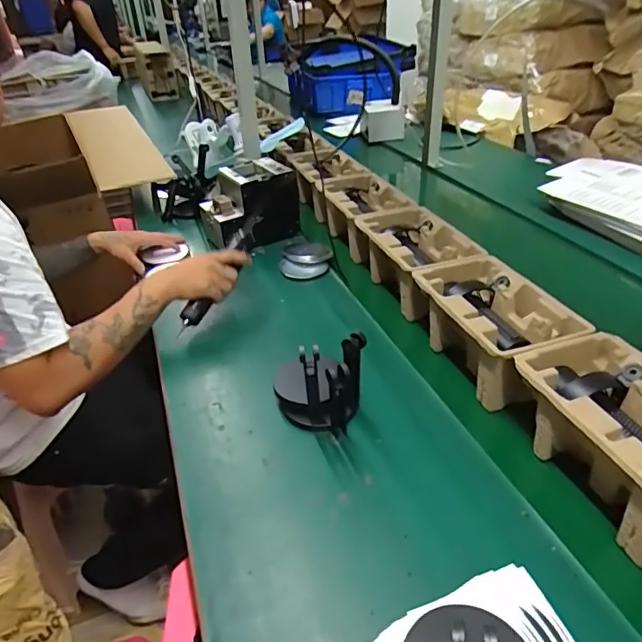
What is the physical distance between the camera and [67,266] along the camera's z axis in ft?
3.429

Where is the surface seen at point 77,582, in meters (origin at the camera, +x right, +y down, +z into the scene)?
(-0.537, 0.574, 1.101)

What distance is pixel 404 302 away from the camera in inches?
32.34

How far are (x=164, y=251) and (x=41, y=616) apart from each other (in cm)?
67.4

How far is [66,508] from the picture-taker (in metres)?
1.390

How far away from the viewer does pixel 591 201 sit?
3.544 ft

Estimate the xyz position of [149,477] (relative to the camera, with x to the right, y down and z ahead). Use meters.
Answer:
(-0.320, 0.292, 0.935)

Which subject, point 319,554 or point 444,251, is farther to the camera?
point 444,251

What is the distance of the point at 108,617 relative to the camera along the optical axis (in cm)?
113.4

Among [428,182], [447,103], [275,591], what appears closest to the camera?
[275,591]

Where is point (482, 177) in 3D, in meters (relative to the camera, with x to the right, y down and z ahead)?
(0.456, -0.406, 1.408)

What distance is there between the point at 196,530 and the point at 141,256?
0.682 meters

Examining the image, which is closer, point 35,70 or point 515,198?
point 515,198

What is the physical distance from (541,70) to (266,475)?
2.126m

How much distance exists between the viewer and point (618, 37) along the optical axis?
6.133ft

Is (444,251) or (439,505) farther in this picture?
(444,251)

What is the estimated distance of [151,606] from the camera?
1.100m

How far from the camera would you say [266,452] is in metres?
0.610

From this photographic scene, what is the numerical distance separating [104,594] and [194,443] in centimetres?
71.1

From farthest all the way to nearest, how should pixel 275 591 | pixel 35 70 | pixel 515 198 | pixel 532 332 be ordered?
pixel 35 70
pixel 515 198
pixel 532 332
pixel 275 591

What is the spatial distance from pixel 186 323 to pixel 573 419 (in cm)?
56.6

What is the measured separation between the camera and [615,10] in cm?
182.7

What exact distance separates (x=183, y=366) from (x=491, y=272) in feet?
1.647
